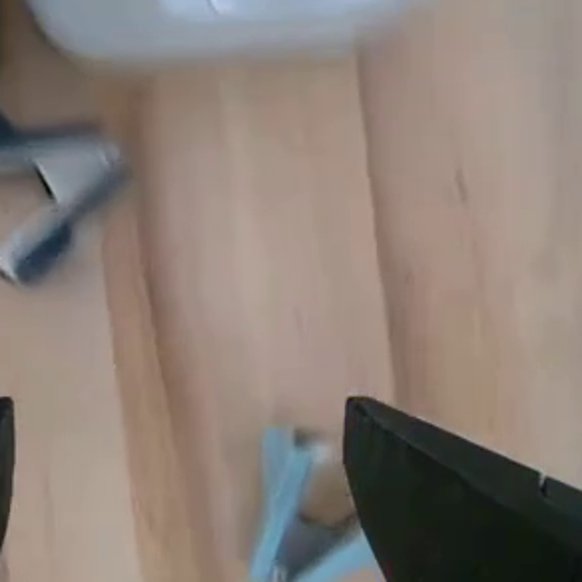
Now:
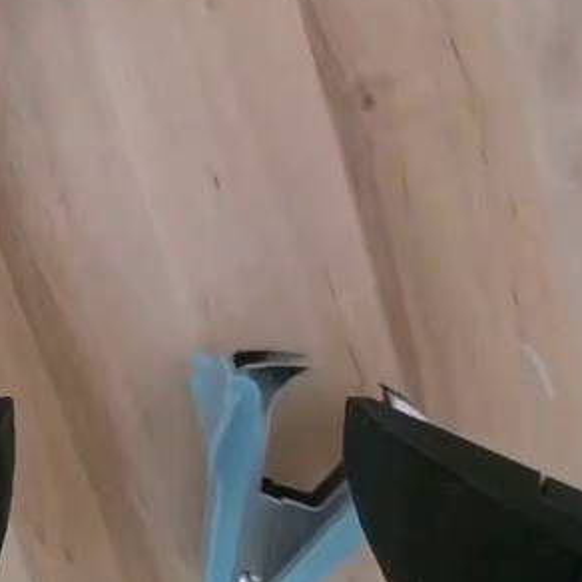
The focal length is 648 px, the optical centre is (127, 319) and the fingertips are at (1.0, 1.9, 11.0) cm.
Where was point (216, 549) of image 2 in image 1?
[261, 556]
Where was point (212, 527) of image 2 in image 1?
[261, 541]
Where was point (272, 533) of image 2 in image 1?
[300, 548]
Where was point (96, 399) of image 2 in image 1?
[200, 452]
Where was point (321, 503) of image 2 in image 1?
[338, 530]
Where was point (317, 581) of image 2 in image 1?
out of view
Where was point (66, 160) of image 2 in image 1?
[205, 288]
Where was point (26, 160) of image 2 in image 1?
[179, 285]
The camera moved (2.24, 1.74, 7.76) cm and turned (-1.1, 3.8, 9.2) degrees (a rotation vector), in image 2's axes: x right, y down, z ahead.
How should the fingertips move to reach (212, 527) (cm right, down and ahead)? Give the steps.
Match in image 1: (261, 541)
Lens distortion: small
Corrected for the turn = (261, 541) rotated by (1.1, -3.8, -9.2) degrees = (248, 504)
Shift in x = 248 - 212 = 36 px
Pixels from centre = 248 - 127 = 121 px
Depth = (focal length × move right - pixels from centre × move ahead) / shift = (648 × 2.24 - 121 × 7.76) / 36 = (1451.52 - 938.96) / 36 = 512.56 / 36 = 14.2 cm
Right of the camera = (x - centre x) × depth / focal length = (212 - 127) × 14.2 / 648 = 1.9 cm
Down from the camera = (y - centre y) × depth / focal length = (527 - 319) × 14.2 / 648 = 4.6 cm
Offset = (right, down, depth) - fingertips = (1.9, 4.6, 14.2) - (1.0, 1.9, 11.0) = (0.9, 2.7, 3.2) cm
Between the fingers? no
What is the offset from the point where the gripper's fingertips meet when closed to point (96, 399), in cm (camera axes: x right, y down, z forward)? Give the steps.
Match in image 1: (200, 452)
Lens distortion: small
Corrected for the turn = (200, 452) rotated by (1.1, -3.8, -9.2) degrees = (176, 429)
Shift in x = 176 - 96 = 80 px
Pixels from centre = 176 - 127 = 49 px
Depth = (focal length × move right - pixels from centre × move ahead) / shift = (648 × 2.24 - 49 × 7.76) / 80 = (1451.52 - 380.24) / 80 = 1071.28 / 80 = 13.4 cm
Right of the camera = (x - centre x) × depth / focal length = (96 - 127) × 13.4 / 648 = -0.6 cm
Down from the camera = (y - centre y) × depth / focal length = (399 - 319) × 13.4 / 648 = 1.7 cm
Offset = (right, down, depth) - fingertips = (-0.6, 1.7, 13.4) - (1.0, 1.9, 11.0) = (-1.6, -0.2, 2.4) cm
Between the fingers? no
